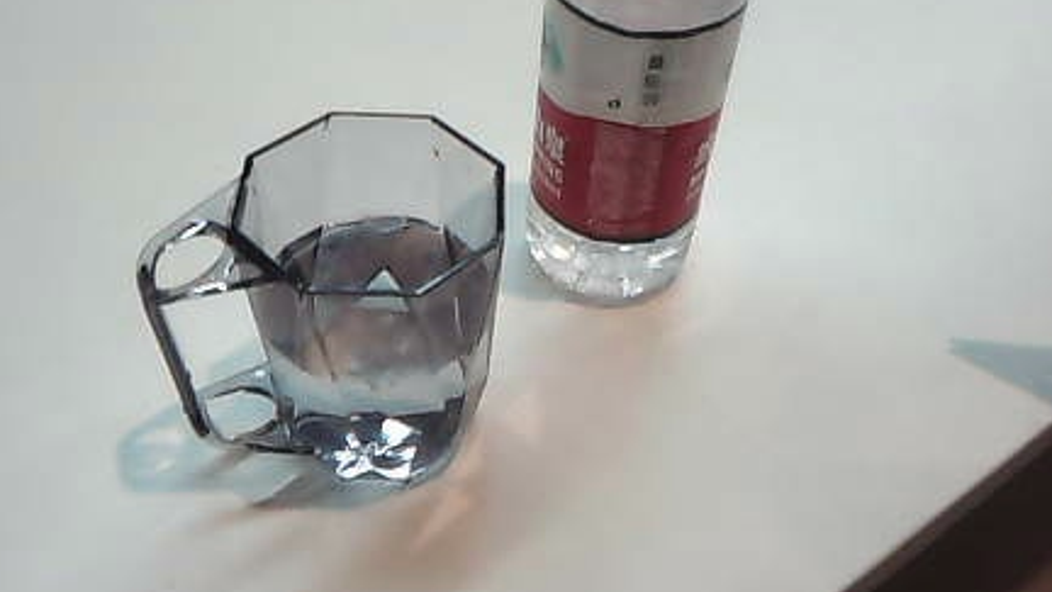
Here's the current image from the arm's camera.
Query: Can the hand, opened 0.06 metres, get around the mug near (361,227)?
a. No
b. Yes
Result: a.
